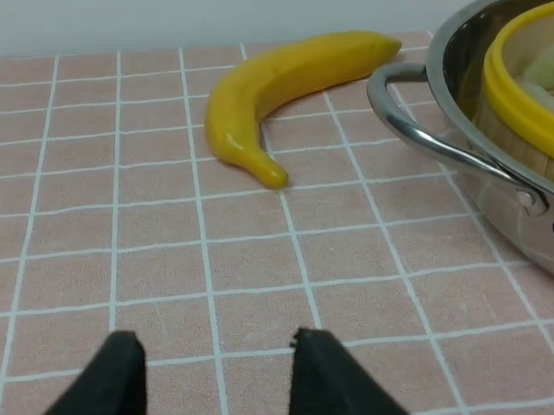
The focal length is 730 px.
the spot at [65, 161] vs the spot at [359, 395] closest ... the spot at [359, 395]
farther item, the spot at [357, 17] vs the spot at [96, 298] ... the spot at [357, 17]
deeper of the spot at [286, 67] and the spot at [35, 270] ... the spot at [286, 67]
